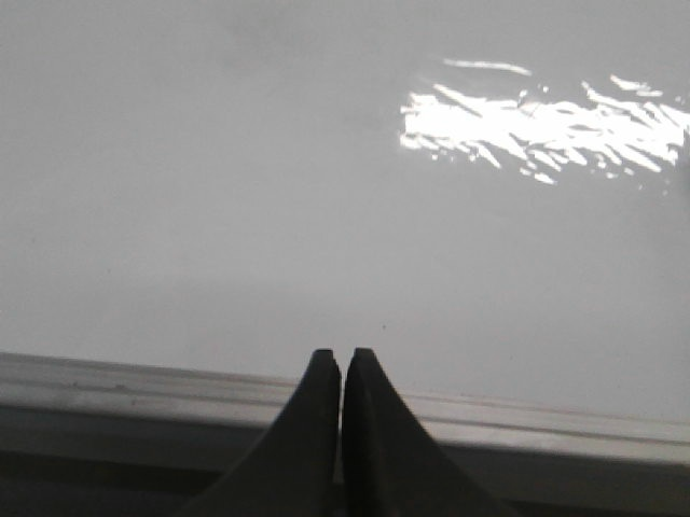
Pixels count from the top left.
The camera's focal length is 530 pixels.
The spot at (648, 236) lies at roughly 232 mm from the camera.
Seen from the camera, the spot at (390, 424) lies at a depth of 83 mm.
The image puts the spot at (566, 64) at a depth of 250 mm.
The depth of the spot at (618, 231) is 233 mm.
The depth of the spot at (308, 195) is 236 mm.
